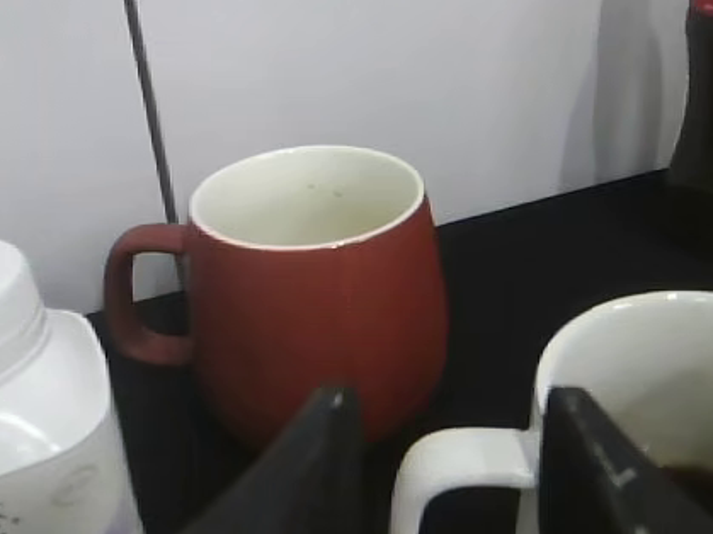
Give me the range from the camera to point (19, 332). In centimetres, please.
About 17.4 cm
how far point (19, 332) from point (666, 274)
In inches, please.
About 11.0 in
